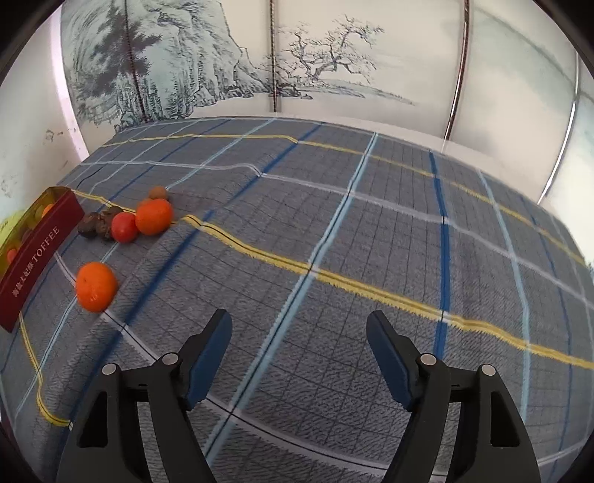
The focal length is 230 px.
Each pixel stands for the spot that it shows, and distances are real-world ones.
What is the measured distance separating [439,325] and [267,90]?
66.6cm

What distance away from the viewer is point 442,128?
0.46 meters

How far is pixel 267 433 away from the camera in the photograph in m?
0.09

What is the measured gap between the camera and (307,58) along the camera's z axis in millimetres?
436

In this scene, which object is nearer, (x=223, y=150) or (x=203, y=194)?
(x=203, y=194)

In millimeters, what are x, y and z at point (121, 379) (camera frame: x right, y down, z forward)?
(-64, 46, 54)

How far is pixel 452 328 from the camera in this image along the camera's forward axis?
12.8 centimetres

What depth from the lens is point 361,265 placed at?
16.6 cm

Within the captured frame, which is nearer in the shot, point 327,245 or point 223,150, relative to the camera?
point 327,245

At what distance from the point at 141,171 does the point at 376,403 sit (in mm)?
413

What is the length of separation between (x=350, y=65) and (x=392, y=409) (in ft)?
2.13

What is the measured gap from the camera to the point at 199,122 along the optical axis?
1.461ft

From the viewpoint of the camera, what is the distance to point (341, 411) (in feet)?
0.33

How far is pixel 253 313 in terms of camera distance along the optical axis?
0.465 feet

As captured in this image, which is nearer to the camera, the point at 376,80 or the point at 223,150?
the point at 223,150

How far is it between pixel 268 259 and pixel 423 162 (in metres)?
0.28

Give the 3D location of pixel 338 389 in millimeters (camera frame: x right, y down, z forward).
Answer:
(23, 77, 109)

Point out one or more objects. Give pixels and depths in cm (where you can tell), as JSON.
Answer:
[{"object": "bench", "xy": [371, 230], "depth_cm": 19.1}, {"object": "single orange", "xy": [95, 286]}]
